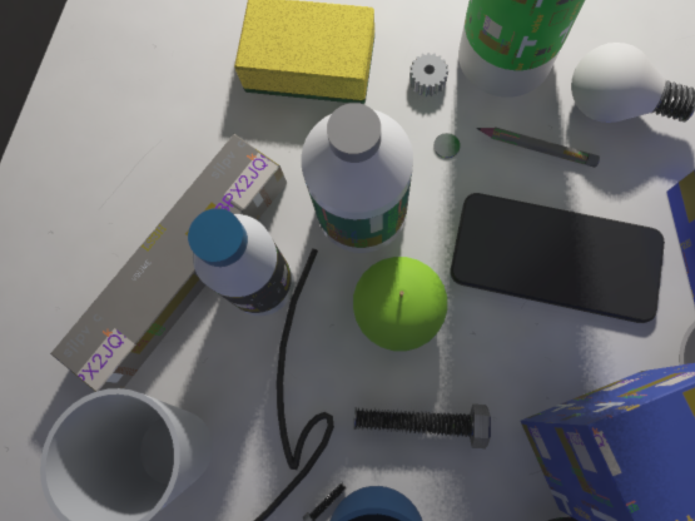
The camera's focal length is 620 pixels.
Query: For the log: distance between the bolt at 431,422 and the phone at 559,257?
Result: around 0.151 m
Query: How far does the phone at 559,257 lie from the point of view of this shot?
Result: around 0.448 m
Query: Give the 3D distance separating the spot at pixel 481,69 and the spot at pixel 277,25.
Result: around 0.159 m
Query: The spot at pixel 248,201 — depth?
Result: around 0.440 m
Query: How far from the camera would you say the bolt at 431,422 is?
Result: around 0.414 m
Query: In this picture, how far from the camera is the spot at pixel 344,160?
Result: around 0.345 m
